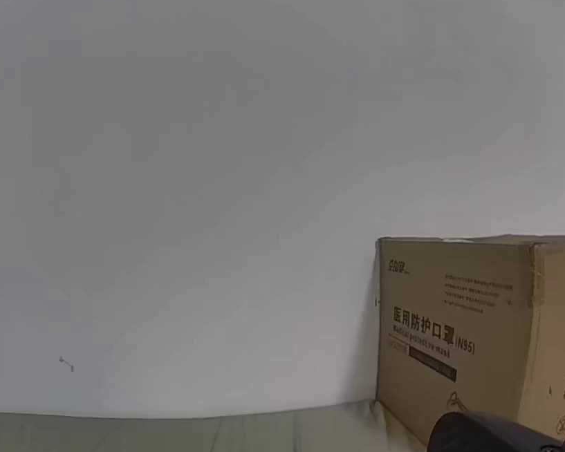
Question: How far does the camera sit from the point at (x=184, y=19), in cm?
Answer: Somewhere near 105.0 cm.

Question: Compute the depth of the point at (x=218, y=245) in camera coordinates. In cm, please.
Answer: 105.7 cm from the camera.

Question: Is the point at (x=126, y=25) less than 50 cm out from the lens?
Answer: no

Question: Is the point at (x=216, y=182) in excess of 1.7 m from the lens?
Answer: no

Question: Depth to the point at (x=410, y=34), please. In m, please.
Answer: Its depth is about 1.213 m.

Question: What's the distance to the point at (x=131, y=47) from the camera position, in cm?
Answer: Roughly 101.3 cm from the viewpoint.

